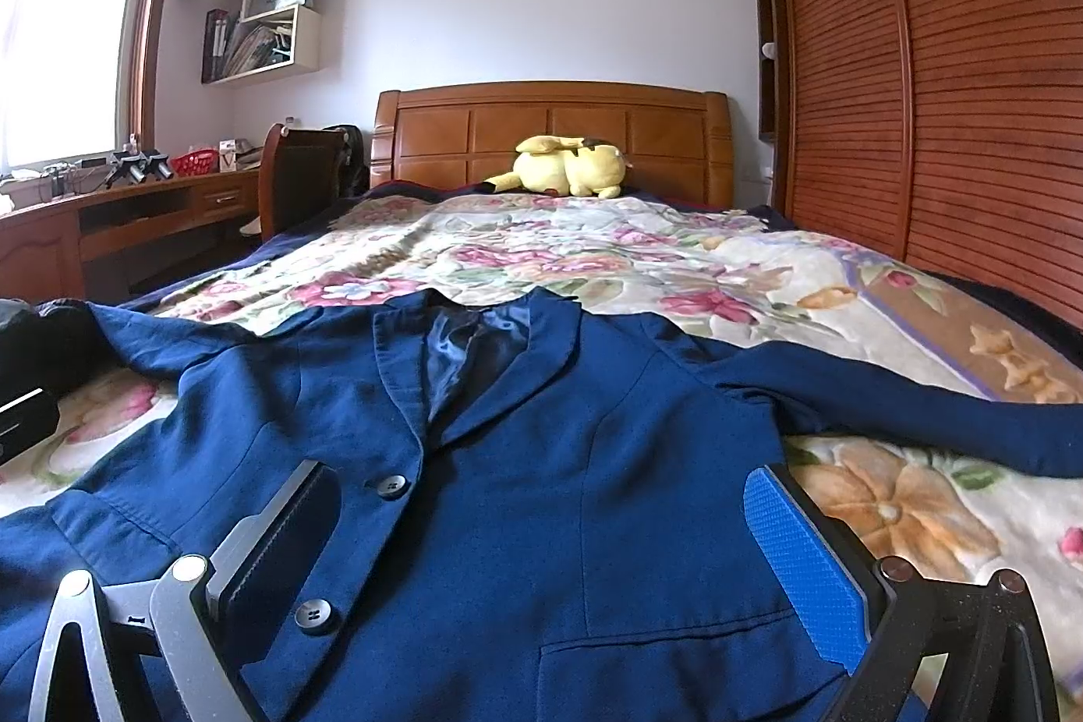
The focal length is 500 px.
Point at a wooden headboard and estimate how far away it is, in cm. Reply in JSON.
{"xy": [448, 136], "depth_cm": 181.1}
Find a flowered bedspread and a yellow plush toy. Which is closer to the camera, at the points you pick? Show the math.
Flowered bedspread: at (859, 313), depth ≈ 55.4 cm
Yellow plush toy: at (556, 164), depth ≈ 158.2 cm
Depths: 55.4 < 158.2
Closer: flowered bedspread
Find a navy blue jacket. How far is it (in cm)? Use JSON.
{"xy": [569, 622], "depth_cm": 19.2}
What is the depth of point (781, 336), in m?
0.529
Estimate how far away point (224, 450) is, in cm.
27.7
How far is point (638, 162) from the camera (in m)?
1.770
